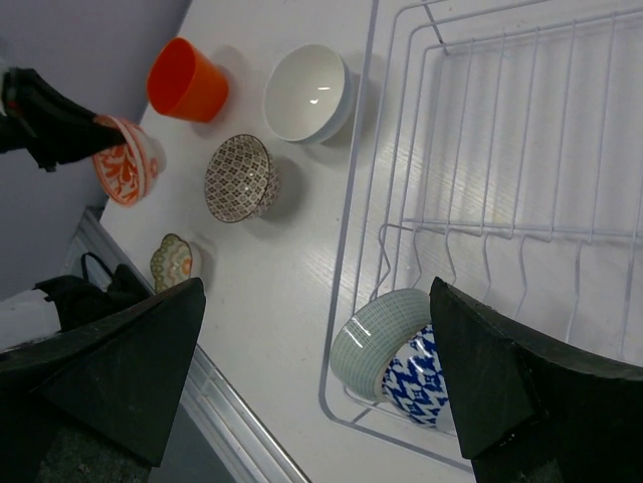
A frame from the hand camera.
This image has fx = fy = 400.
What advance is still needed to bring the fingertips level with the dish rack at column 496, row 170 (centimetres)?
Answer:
In the pointing direction, the distance still to close between the jaws and the dish rack at column 496, row 170 is 23 centimetres.
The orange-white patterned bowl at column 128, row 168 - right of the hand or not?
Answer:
Nope.
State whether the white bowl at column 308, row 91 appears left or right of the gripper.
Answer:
Measured against the claw, the white bowl at column 308, row 91 lies left.
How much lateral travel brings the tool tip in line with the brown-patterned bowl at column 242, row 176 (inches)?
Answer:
The lateral shift required before the jaws line up with the brown-patterned bowl at column 242, row 176 is 5 inches left.
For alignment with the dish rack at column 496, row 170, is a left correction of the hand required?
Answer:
Nope.
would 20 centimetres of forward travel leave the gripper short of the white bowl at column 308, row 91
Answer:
Yep.
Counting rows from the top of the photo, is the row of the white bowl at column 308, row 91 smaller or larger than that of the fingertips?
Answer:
The row number is smaller for the white bowl at column 308, row 91.
